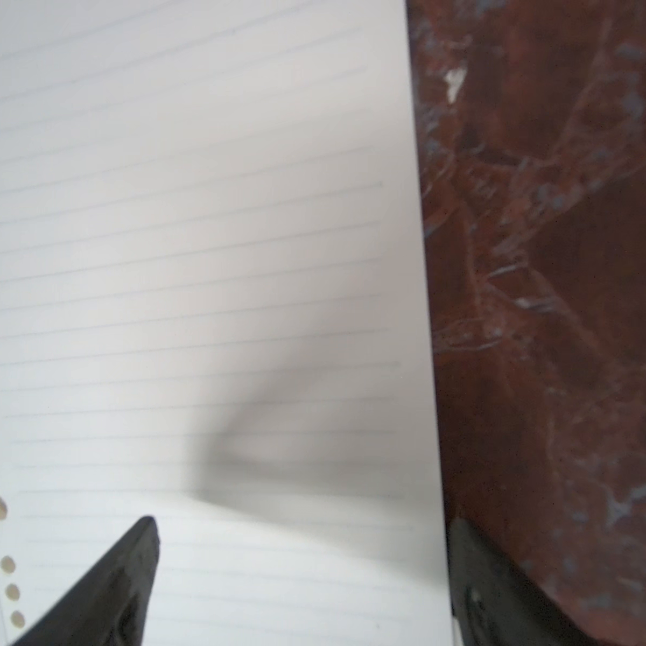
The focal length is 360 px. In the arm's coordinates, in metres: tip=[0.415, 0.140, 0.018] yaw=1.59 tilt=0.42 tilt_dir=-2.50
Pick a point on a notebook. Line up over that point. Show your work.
Notebook: at (113, 294)
Going straight down, the gripper lands at: (308, 517)
Error right in the picture ≈ -0.058 m
Error up in the picture ≈ 0.057 m
Picture right, in the arm's axes = (cos(yaw), sin(yaw)) = (cos(1.59), sin(1.59)) = (-0.019, 1.000)
Picture up, in the arm's axes = (-sin(yaw), cos(yaw)) = (-1.000, -0.019)
Move = error right · picture right + error up · picture up = -0.058 · (-0.019, 1.000) + 0.057 · (-1.000, -0.019) = (-0.056, -0.059) m
New position = tip + move = (0.415, 0.140) + (-0.056, -0.059) = (0.359, 0.081) m
Length of the move = √((-0.056)² + (-0.059)²) = 0.081 m
Lined up before the move (within 0.02 m)? 0.081 ≥ 0.02, so no
